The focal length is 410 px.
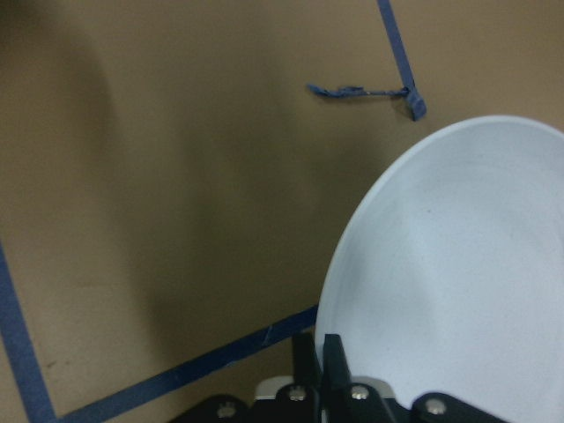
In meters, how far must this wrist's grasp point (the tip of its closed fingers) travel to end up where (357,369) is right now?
0.041

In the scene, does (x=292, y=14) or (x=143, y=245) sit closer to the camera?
(x=143, y=245)

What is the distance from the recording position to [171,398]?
195mm

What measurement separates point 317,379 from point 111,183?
0.439 ft

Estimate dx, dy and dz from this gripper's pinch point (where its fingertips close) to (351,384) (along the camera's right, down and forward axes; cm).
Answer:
(0.7, -0.8, -4.2)

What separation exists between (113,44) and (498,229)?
226 mm

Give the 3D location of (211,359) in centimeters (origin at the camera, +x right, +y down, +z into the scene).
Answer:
(-3.6, 7.3, 20.3)

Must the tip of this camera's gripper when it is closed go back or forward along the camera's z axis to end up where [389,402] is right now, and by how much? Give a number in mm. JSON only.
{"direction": "back", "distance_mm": 44}

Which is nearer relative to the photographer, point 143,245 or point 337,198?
point 143,245

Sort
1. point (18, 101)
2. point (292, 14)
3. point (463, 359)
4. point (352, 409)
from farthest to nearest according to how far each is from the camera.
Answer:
1. point (292, 14)
2. point (463, 359)
3. point (18, 101)
4. point (352, 409)

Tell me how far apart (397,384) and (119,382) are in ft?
0.428

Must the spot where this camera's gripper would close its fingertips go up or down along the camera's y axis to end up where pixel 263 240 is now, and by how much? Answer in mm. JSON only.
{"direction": "up", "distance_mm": 43}

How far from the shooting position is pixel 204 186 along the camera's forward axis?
0.212 m

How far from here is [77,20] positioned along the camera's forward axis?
0.199 meters

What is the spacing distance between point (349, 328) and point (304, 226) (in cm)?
6.3

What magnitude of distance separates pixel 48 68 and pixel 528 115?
30.9cm

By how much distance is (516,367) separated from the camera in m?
0.227

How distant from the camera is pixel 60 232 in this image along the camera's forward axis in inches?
7.35

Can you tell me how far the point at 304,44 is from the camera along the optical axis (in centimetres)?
24.1

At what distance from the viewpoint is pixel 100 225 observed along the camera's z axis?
19.3 cm

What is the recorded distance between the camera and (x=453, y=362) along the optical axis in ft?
0.696

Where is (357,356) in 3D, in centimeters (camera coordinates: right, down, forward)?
(3.4, 6.7, 19.1)

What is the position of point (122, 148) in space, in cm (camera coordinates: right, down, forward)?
(-7.9, -3.2, 20.0)

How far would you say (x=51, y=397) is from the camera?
178 millimetres

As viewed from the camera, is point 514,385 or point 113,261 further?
point 514,385

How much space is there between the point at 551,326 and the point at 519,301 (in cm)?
2.5

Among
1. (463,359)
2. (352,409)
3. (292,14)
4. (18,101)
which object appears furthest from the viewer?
(292,14)
